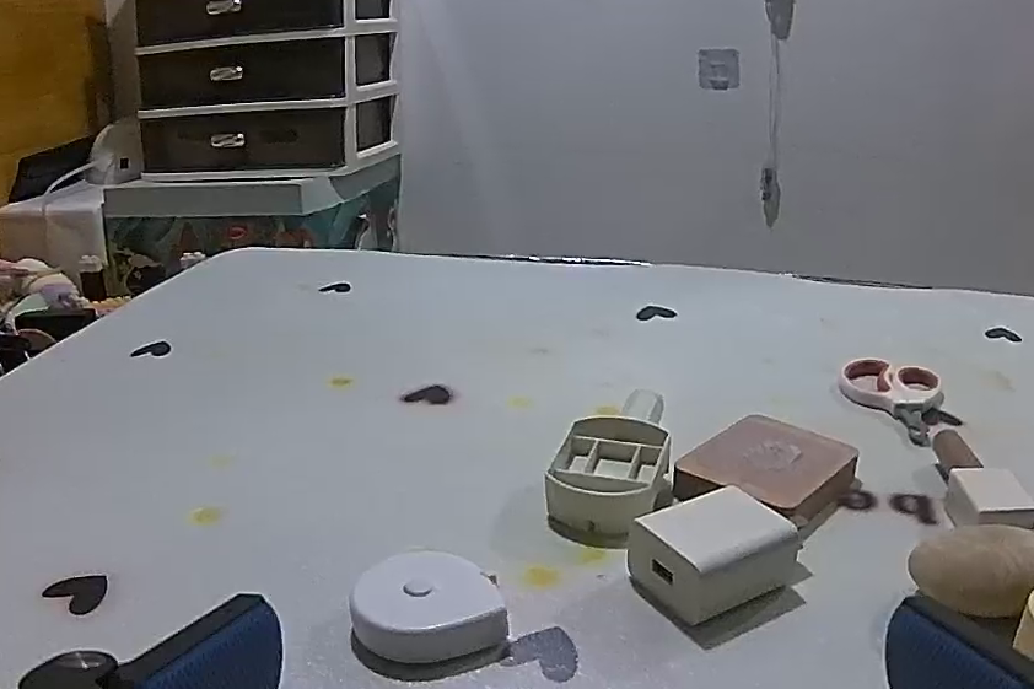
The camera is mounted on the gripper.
**What does the white charger cube @ 719,549 measure lengthwise in cm? Digits only.**
6

**Estimate the distance between the camera and the wooden oval block @ 985,571. (Unit: cm) Digits only.**
32

**Could you work out the distance between the wooden oval block @ 985,571 and the white charger cube @ 719,549 in cm? Digits only.**
10

